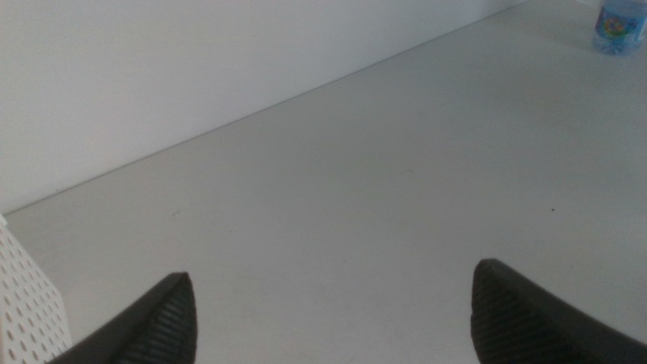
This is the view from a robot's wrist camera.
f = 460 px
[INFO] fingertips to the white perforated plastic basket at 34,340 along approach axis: 191 mm.
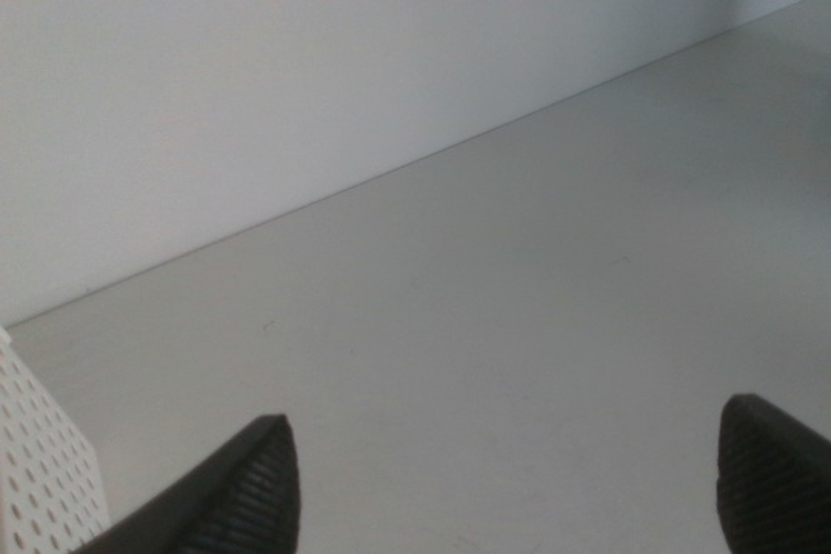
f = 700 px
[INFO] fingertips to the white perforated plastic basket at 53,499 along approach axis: 201 mm.
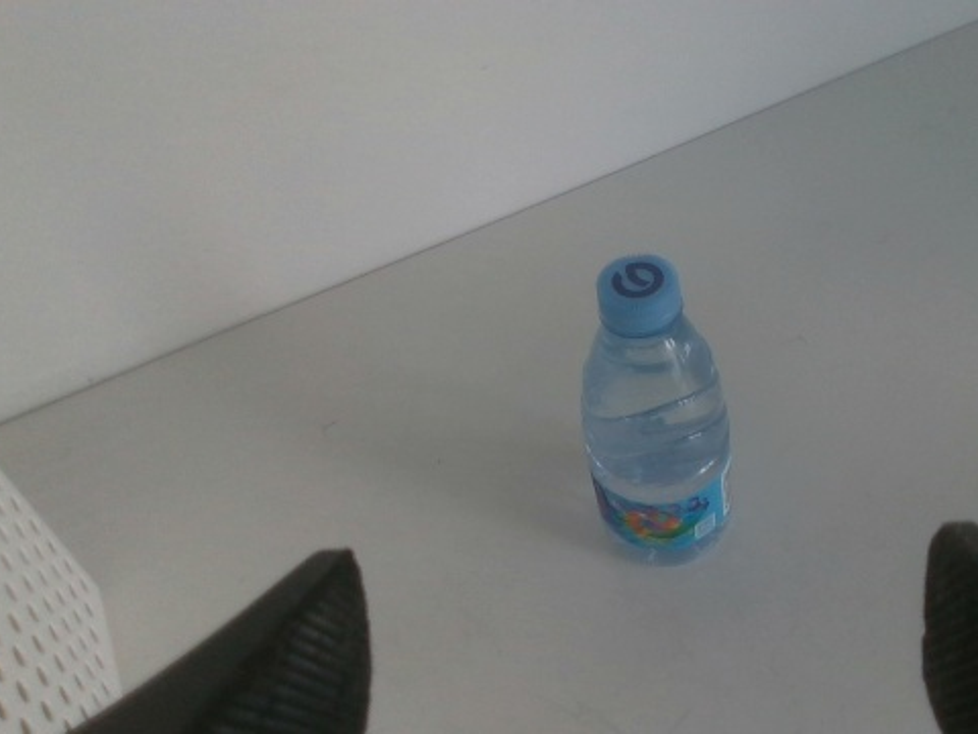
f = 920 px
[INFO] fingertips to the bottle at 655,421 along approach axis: 237 mm.
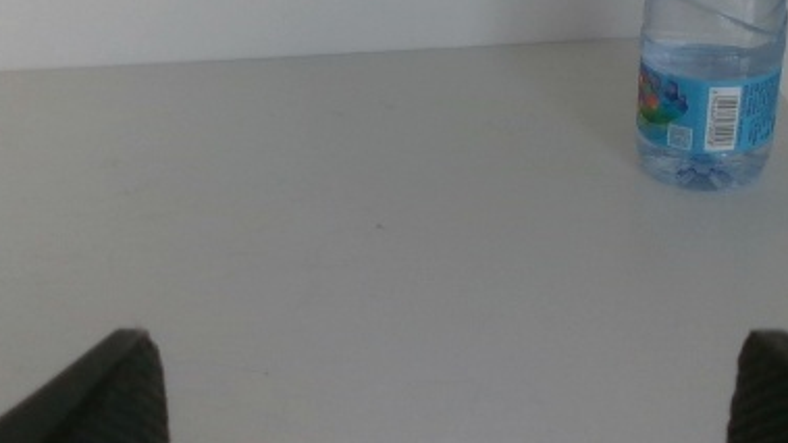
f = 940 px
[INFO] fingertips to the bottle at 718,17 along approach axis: 314 mm.
